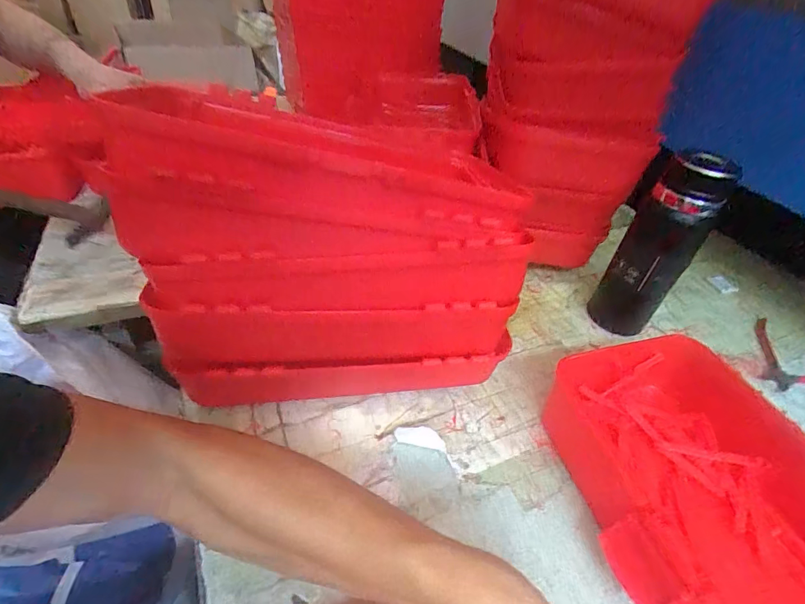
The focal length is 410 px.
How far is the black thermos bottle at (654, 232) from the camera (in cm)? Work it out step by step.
Endpoints: (715, 154), (605, 330)
Physical span ~ 26.4 cm
Span in the image = sqrt((715 - 605)**2 + (330 - 154)**2) = 208 px
Distance from the camera = focal length * physical span / span in the image = 410 * 26.4 / 208 = 52.0 cm
